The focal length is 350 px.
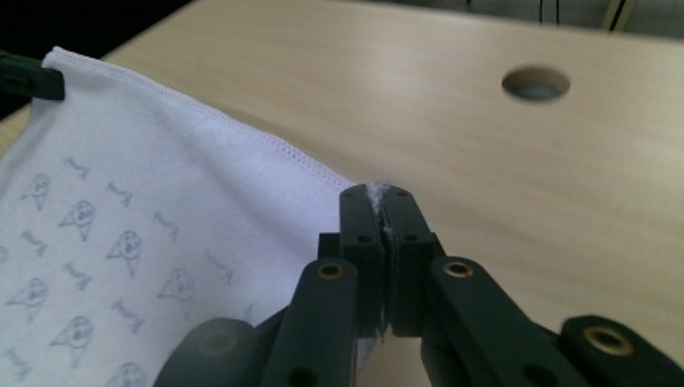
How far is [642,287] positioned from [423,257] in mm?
169

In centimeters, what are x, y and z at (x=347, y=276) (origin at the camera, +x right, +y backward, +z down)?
(0.1, -6.9, 1.6)

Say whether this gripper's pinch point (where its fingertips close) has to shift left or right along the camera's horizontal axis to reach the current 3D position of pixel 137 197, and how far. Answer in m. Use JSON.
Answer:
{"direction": "left", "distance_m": 0.130}

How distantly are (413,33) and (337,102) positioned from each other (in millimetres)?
126

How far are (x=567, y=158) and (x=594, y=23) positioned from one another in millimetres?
1416

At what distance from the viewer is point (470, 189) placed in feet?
0.767

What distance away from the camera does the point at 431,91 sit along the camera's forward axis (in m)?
0.304

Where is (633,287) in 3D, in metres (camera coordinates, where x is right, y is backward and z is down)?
(0.148, -0.177, 0.048)

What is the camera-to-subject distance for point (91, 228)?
209 mm

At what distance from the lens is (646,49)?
10.95 inches

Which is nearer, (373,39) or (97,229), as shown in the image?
(97,229)

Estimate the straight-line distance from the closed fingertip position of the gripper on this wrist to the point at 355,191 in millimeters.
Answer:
9

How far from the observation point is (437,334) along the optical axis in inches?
2.81

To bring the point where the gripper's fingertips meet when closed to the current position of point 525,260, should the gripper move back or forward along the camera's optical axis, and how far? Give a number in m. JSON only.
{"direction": "forward", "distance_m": 0.085}

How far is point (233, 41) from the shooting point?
0.453 m

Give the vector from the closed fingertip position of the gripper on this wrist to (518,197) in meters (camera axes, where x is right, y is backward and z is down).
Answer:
(0.104, -0.110, -0.004)

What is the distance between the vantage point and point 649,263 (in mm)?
182

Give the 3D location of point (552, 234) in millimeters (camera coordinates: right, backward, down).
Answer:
(123, -203, 24)

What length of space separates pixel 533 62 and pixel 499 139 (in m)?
0.099

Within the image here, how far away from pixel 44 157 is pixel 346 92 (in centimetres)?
23.5

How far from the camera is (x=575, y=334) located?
0.176 ft

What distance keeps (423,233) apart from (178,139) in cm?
17.8

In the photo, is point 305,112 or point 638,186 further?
point 305,112

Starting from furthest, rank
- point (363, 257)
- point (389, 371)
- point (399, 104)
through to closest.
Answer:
point (399, 104)
point (389, 371)
point (363, 257)

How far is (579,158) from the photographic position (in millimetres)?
229

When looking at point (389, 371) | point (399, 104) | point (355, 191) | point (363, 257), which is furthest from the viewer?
point (399, 104)
